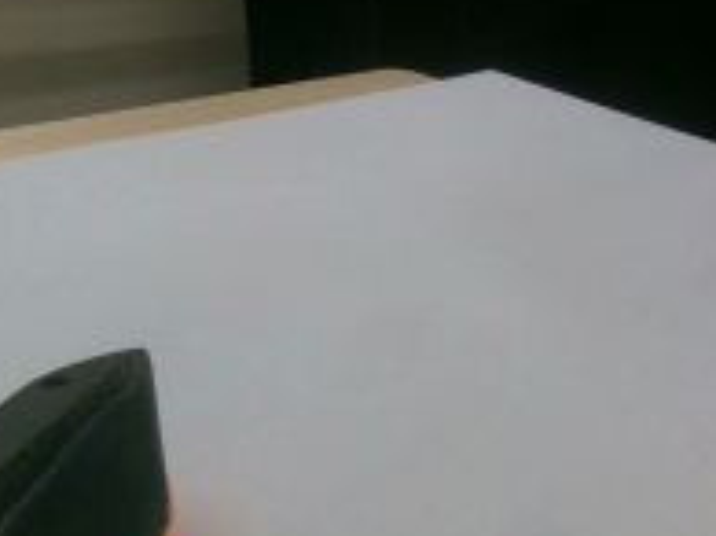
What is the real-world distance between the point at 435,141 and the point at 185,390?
0.271 meters

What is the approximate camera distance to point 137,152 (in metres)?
0.431

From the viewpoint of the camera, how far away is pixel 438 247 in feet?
1.175

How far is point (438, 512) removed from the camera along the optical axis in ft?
0.704

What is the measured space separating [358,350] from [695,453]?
0.119m

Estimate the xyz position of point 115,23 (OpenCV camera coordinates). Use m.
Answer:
(-0.444, -0.452, 1.591)

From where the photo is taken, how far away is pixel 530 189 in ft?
1.403

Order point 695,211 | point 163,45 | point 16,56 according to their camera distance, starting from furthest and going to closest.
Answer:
point 163,45 > point 16,56 > point 695,211

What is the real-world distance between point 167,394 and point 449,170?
0.769 feet

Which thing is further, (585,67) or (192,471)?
(585,67)

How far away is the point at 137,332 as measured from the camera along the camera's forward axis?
0.939ft

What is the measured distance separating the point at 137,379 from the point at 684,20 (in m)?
0.947

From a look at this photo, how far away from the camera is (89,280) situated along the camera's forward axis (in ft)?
1.032

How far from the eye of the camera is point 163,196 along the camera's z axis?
15.17 inches

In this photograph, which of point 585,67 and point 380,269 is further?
point 585,67

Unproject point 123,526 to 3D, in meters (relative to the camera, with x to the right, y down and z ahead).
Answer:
(-0.023, 0.026, 0.081)

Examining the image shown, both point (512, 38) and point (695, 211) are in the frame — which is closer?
point (695, 211)

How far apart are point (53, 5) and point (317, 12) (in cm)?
47.9

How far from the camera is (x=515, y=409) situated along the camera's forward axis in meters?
0.257

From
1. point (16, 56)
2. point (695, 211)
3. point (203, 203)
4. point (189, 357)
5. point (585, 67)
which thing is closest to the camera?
point (189, 357)

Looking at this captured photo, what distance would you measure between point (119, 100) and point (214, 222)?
137.1 centimetres

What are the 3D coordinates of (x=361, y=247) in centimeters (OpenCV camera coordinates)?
(0.3, -0.8, 35.3)

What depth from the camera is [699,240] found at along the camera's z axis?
382mm
